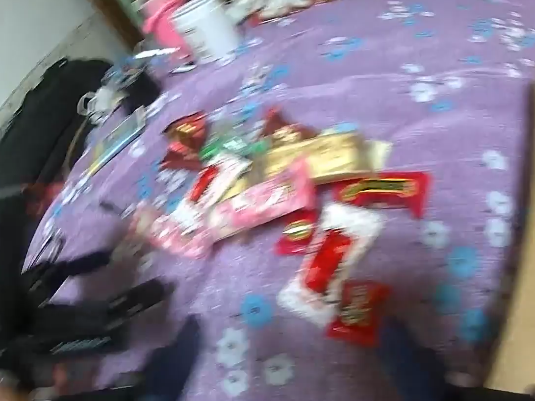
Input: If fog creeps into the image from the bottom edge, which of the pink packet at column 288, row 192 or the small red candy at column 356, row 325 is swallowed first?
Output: The small red candy.
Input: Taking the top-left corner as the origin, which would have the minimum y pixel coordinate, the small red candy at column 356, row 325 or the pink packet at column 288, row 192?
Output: The pink packet.
